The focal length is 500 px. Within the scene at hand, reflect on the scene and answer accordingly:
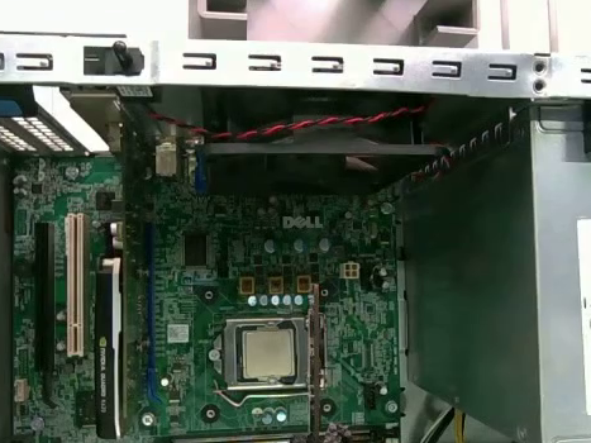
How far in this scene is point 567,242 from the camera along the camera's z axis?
20.2 centimetres

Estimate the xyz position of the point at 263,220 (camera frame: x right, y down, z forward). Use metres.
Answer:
(-0.021, 0.000, 0.329)

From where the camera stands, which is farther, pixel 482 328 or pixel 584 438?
pixel 482 328

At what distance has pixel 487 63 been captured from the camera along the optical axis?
18.9 centimetres

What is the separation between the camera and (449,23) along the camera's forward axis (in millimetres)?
358

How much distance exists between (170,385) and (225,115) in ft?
0.63

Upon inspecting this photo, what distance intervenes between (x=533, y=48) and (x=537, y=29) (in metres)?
0.01

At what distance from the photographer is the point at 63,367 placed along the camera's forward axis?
0.977 ft

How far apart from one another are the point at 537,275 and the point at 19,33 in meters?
0.21

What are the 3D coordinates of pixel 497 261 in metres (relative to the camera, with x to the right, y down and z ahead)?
(0.091, 0.018, 0.227)

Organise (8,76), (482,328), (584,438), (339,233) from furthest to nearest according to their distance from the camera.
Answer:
(339,233) → (482,328) → (584,438) → (8,76)

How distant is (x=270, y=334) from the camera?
315 millimetres

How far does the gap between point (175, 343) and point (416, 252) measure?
16.5 centimetres

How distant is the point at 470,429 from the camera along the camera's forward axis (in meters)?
0.34

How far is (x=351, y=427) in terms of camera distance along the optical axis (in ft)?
1.05

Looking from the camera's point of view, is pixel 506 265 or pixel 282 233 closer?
pixel 506 265

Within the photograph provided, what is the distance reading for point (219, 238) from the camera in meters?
0.32

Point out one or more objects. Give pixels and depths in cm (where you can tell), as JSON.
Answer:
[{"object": "ram", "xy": [315, 353]}, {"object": "processor", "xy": [268, 353], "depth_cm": 31.3}]
